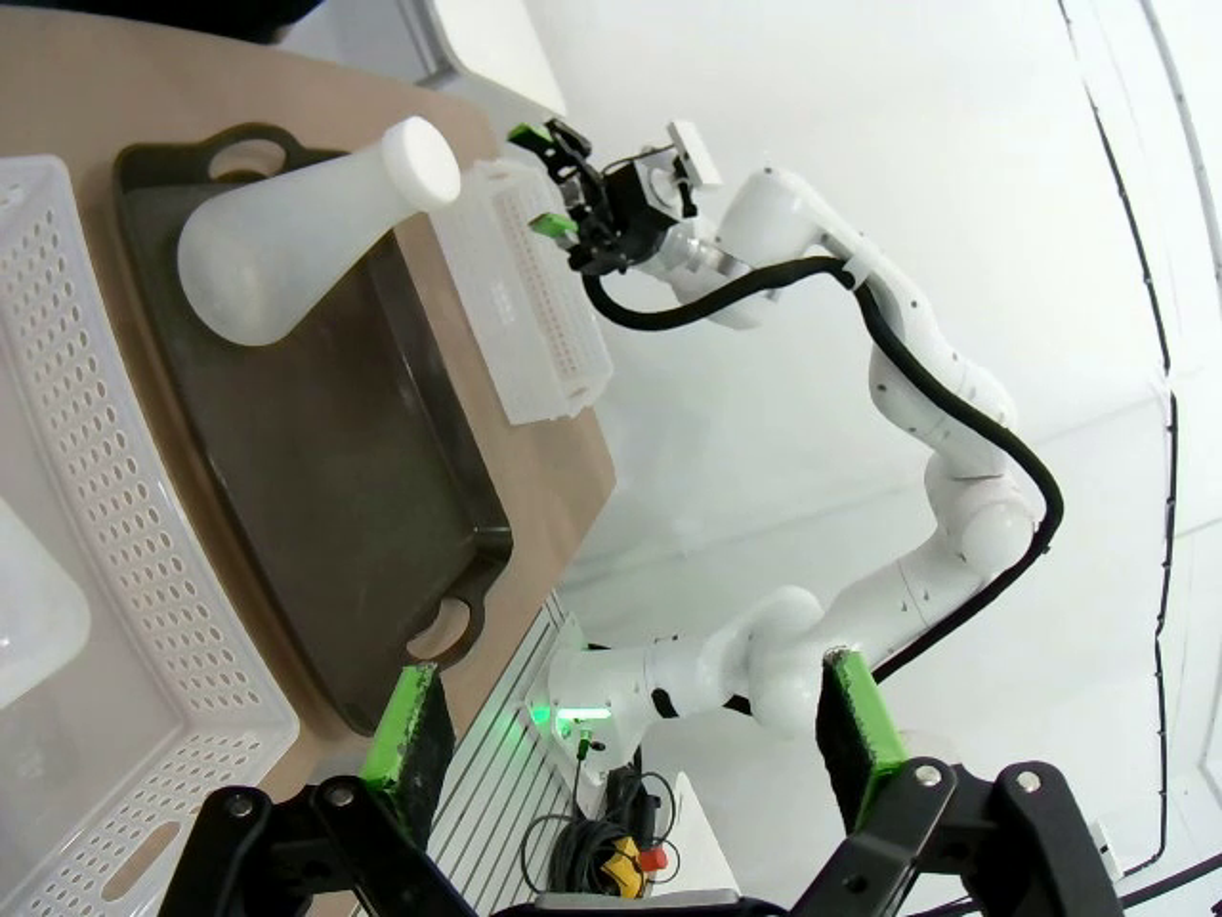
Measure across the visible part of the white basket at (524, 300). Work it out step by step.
Actual size ≈ 28.1 cm
Edge pixels: (479, 162), (571, 416)
Size in the image = √((571 - 479)² + (416 - 162)²) = 270 px
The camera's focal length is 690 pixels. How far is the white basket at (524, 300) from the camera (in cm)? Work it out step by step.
Distance = focal length · actual size / size in the image = 690 · 28.1 / 270 = 71.8 cm
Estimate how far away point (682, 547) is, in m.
2.00
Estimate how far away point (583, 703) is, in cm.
98.4
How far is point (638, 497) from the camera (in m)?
1.97
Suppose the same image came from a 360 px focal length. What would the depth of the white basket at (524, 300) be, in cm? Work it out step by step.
Distance = focal length · actual size / size in the image = 360 · 28.1 / 270 = 37.5 cm
